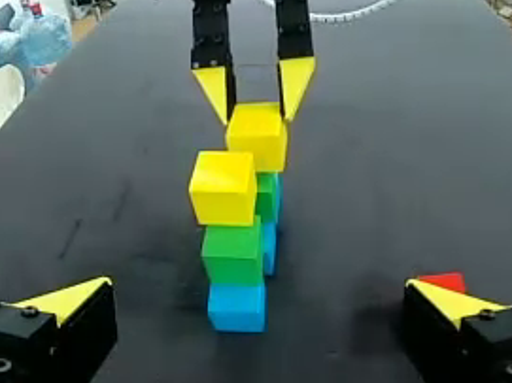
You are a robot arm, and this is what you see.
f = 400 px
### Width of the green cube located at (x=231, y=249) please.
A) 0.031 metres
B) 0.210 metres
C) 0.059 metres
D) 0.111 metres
A

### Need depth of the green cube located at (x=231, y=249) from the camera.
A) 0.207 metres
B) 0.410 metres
A

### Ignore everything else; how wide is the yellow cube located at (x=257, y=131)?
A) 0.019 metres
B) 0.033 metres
B

